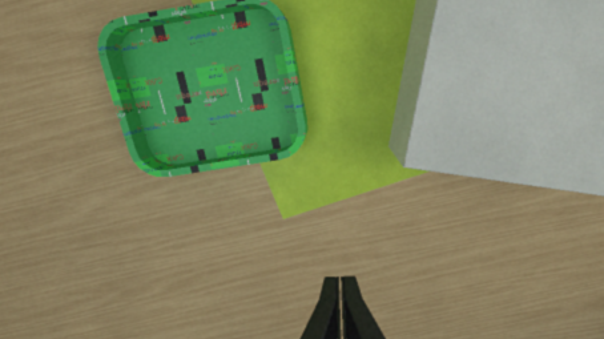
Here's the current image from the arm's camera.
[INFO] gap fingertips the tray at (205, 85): 9.2 inches.
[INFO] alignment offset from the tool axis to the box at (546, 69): Right by 5.9 inches / up by 4.3 inches.
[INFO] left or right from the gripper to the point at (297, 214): Left.
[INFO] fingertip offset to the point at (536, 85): Right by 5.7 inches / up by 3.9 inches / forward by 3.7 inches.
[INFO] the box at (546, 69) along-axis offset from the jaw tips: 3.7 inches.
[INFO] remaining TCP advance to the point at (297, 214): 6.9 inches.
